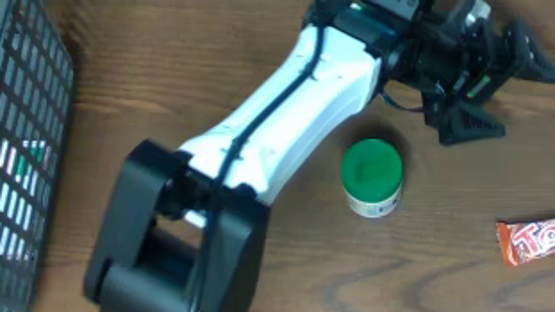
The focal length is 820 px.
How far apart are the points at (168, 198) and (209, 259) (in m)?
0.066
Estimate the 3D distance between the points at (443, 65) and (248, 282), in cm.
29.3
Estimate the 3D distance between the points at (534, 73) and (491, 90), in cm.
4.0
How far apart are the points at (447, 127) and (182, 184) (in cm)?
35.1
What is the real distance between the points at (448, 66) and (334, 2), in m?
0.137
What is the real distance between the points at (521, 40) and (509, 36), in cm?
1.4
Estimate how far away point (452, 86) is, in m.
0.738
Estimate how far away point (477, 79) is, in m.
0.722
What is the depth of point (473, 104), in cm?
74.9
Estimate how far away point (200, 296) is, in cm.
48.9
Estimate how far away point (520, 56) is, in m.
0.711
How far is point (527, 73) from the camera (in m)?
0.717
